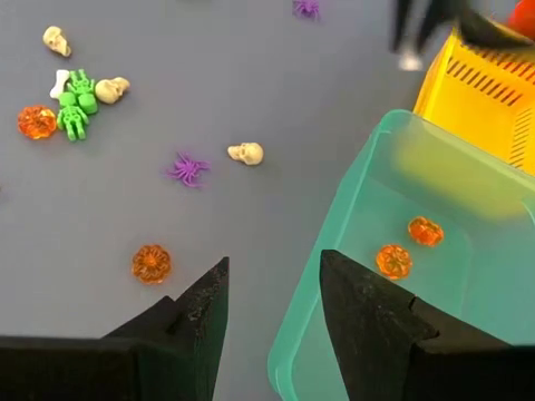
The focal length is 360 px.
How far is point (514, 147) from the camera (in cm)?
31.1
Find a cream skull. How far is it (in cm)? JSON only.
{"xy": [245, 152], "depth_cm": 25.9}
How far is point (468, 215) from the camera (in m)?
0.271
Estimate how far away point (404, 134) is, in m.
0.238
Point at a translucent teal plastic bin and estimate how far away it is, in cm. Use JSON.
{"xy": [488, 276], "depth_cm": 25.4}
